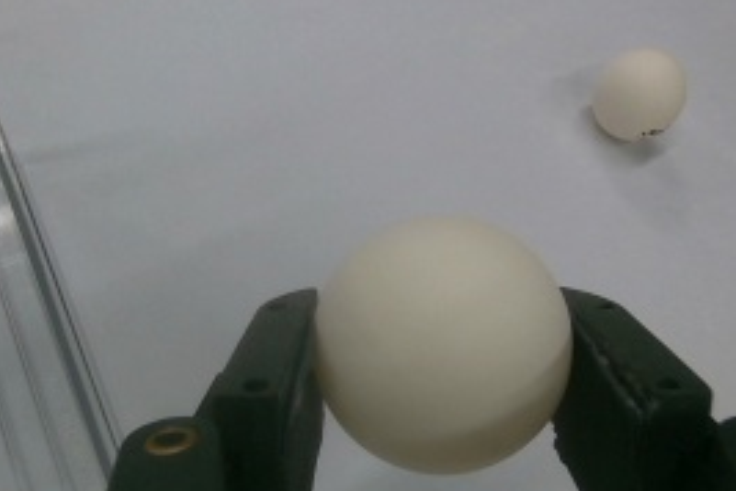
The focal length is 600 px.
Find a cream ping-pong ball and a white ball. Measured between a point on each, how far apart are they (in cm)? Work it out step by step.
Cream ping-pong ball: at (445, 324), depth ≈ 7.1 cm
White ball: at (638, 100), depth ≈ 25.7 cm
Difference in the image plane ≈ 13.7 cm
Depth difference = 25.7 - 7.1 = 18.6 cm
Straight-line distance = √(difference in the image plane² + depth difference²) = √(13.7² + 18.6²) = 23.1 cm
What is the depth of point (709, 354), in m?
0.235
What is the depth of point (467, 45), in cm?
29.4
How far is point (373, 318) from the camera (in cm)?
7.4
